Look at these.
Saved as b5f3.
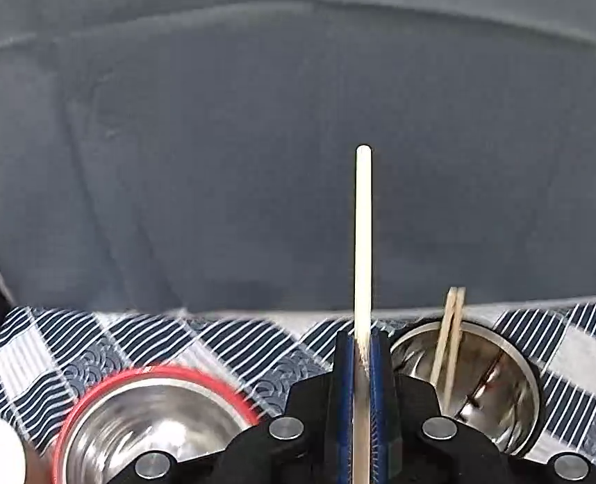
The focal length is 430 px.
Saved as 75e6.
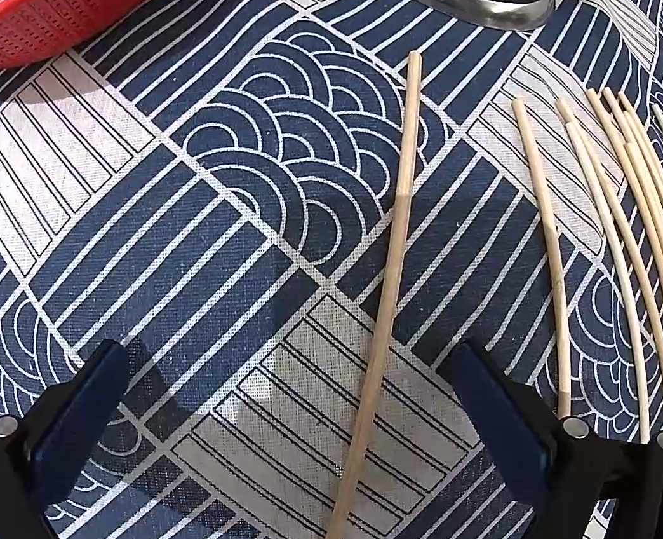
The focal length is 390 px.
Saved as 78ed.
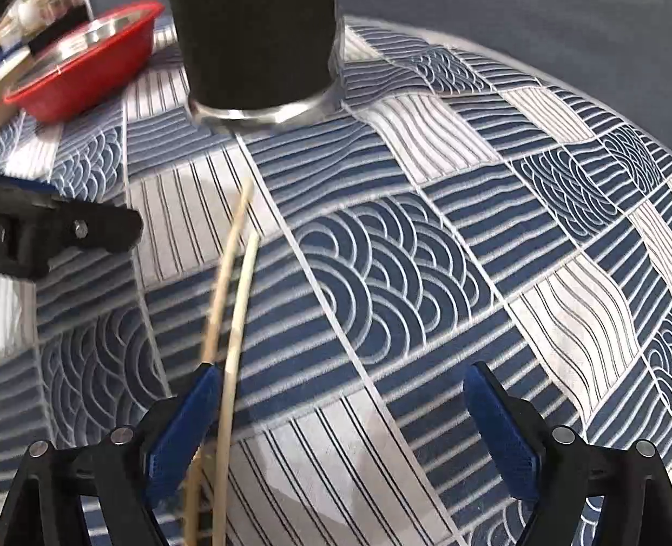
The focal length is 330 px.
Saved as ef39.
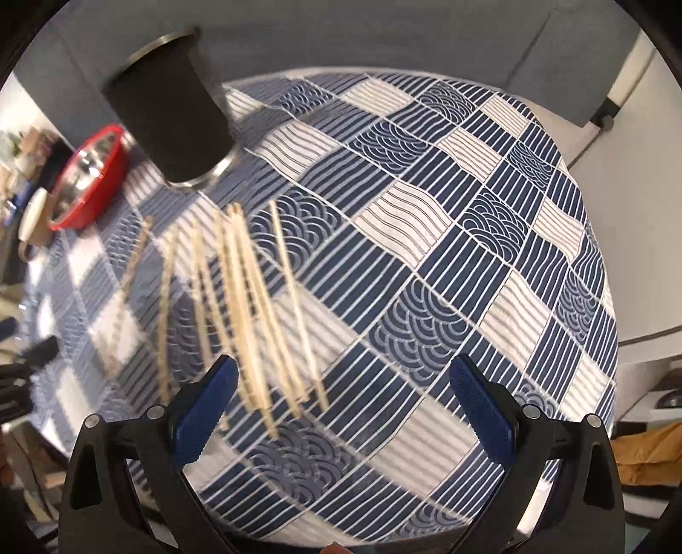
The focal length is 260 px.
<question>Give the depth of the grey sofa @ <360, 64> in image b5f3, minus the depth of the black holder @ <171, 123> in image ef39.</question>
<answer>101 mm</answer>
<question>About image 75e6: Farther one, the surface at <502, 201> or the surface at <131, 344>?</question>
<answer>The surface at <502, 201></answer>
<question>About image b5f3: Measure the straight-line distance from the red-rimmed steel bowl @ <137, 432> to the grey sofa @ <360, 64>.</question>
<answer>336 mm</answer>
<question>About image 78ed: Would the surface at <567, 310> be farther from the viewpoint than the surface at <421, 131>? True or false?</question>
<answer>False</answer>
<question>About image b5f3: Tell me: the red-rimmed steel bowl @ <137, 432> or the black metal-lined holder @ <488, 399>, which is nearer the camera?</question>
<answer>The black metal-lined holder</answer>
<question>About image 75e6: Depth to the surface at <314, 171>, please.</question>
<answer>123 mm</answer>
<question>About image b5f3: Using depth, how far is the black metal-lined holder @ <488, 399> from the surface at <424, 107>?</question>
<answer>206 mm</answer>
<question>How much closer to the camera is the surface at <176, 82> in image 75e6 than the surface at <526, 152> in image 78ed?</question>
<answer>73 mm</answer>
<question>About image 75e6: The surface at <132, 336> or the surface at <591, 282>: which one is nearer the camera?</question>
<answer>The surface at <132, 336></answer>
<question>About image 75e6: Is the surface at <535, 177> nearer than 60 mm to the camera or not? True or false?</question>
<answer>False</answer>
